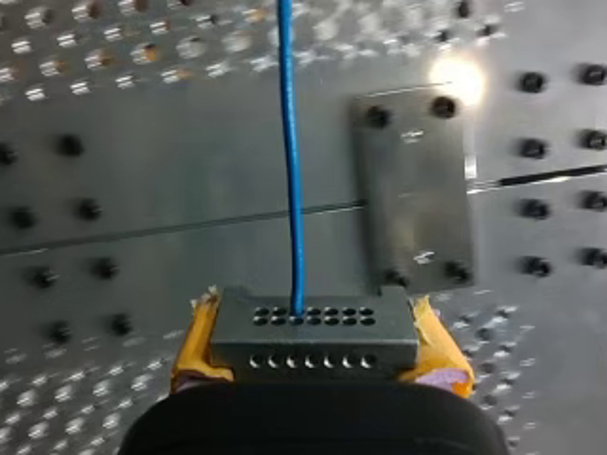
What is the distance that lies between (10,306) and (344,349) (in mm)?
227

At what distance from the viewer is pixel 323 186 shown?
272 millimetres

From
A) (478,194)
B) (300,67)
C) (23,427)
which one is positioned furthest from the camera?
(23,427)

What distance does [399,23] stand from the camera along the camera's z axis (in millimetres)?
253

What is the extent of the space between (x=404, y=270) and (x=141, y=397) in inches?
5.99

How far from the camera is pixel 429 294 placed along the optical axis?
0.286 m

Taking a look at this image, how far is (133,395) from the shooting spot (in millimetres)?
297

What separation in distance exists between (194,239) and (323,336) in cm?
17.3

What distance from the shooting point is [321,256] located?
0.922 ft

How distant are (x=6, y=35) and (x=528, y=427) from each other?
323mm

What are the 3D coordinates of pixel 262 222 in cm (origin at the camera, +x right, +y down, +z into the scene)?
(-2.0, -0.2, 27.5)

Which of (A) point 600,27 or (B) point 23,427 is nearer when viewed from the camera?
(A) point 600,27

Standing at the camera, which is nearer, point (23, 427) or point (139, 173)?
point (139, 173)

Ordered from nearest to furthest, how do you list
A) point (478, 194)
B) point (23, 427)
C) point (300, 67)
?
point (300, 67) < point (478, 194) < point (23, 427)

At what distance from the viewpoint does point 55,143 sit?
0.851 ft

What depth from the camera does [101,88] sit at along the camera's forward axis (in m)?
0.254

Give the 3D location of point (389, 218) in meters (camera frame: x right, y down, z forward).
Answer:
(0.041, -0.004, 0.272)

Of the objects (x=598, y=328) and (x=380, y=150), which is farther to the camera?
(x=598, y=328)

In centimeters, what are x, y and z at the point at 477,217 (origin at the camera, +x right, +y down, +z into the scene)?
(8.5, -0.5, 27.9)

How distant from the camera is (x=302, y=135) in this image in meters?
0.264

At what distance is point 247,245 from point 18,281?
4.41 inches

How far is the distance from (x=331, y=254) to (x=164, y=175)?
88mm

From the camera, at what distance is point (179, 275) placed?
11.03 inches
